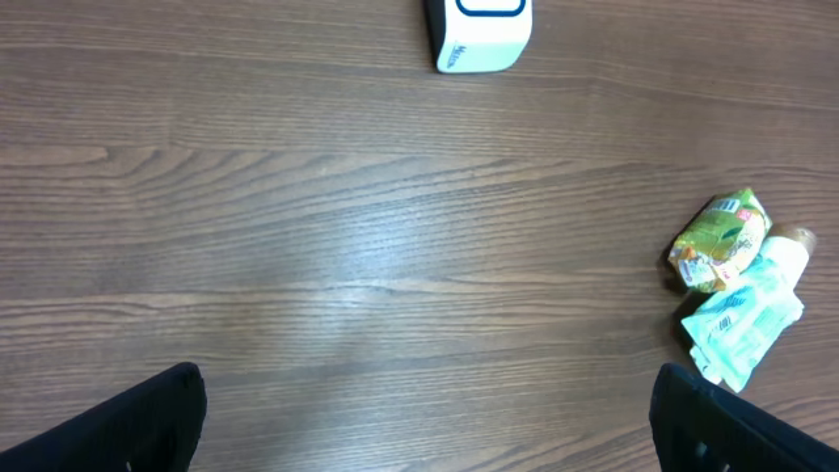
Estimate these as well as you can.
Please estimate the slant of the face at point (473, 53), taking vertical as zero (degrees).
7
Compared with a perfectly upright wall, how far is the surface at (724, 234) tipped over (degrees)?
36
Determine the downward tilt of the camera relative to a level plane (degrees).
73
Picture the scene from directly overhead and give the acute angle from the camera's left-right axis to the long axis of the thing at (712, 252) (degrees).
41
